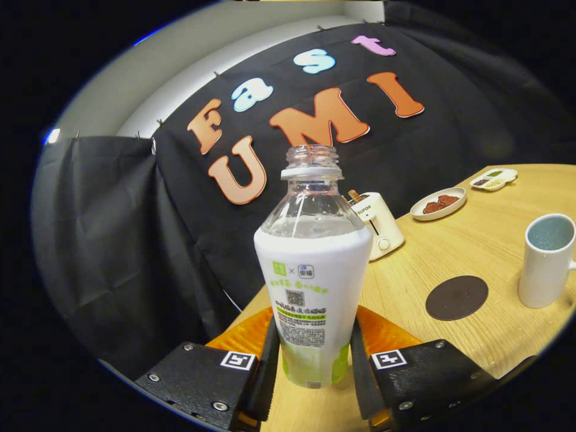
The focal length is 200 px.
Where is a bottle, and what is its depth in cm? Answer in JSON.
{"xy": [313, 288], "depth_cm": 8.3}
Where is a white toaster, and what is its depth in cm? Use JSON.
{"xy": [383, 224], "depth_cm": 46.9}
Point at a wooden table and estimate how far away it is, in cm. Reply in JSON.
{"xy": [465, 251], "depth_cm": 29.8}
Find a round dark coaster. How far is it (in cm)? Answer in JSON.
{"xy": [457, 297], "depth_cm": 20.9}
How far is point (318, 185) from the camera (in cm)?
9.2
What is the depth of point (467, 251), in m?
0.297
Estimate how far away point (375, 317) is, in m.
0.114
